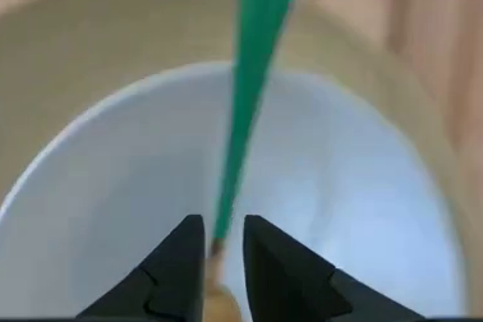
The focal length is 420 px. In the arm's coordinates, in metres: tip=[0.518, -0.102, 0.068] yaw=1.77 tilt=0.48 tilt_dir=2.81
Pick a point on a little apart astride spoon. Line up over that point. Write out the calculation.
Little apart astride spoon: at (254, 59)
Where the gripper would land: (174, 219)
Offset right in the image ~ 0.003 m
Offset up in the image ~ 0.043 m
Image right, in the arm's axes = (cos(yaw), sin(yaw)) = (cos(1.77), sin(1.77)) = (-0.198, 0.980)
Image up, in the arm's axes = (-sin(yaw), cos(yaw)) = (-0.980, -0.198)
Move = offset right * image right + offset up * image up = 0.003 * (-0.198, 0.980) + 0.043 * (-0.980, -0.198) = (-0.043, -0.006) m
Target = tip + move = (0.518, -0.102) + (-0.043, -0.006) = (0.475, -0.108) m
Distance to move = sqrt((-0.043)**2 + (-0.006)**2) = 0.043 m
Lined up to begin with (within 0.02 m)? 0.043 >= 0.02, so no
